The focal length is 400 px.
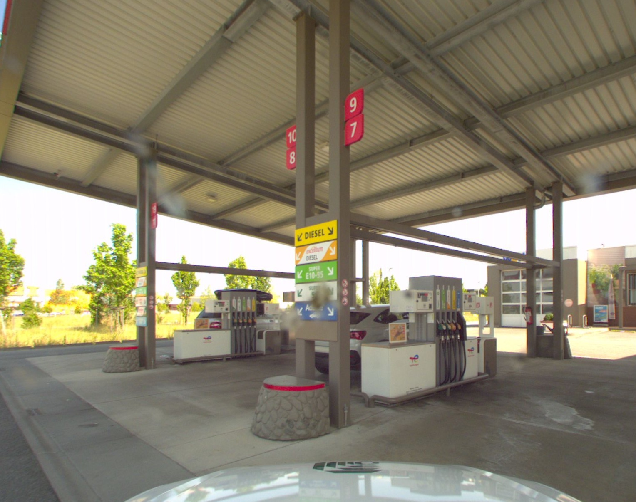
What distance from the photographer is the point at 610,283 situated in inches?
836

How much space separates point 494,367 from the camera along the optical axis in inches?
348

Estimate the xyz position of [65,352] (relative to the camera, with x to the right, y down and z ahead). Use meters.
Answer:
(-9.26, 3.74, 15.10)

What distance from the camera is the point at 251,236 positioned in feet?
64.2

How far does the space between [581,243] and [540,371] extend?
16.4 metres

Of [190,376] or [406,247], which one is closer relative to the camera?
[406,247]

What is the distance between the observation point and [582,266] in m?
21.3

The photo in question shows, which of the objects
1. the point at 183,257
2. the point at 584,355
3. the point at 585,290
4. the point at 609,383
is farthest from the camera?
the point at 183,257

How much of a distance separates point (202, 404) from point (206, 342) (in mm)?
5148

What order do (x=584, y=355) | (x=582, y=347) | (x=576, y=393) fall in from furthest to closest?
(x=582, y=347)
(x=584, y=355)
(x=576, y=393)

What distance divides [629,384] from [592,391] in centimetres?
111

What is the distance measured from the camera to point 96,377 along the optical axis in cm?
929

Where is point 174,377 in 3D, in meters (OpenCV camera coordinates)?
(-3.19, 2.81, 8.94)

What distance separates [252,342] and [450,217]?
322 inches

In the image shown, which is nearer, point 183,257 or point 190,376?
point 190,376

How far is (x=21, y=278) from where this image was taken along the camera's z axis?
22275mm

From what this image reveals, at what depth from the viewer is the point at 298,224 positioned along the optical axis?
18.8ft

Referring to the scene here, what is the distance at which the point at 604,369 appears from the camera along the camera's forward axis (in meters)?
8.23

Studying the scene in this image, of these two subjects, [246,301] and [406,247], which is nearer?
[406,247]

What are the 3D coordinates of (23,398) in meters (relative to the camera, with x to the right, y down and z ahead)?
(-5.21, 2.60, 7.17)

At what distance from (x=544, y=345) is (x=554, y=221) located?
132 inches

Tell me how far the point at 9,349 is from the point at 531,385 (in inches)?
735

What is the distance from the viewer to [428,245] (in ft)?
25.2
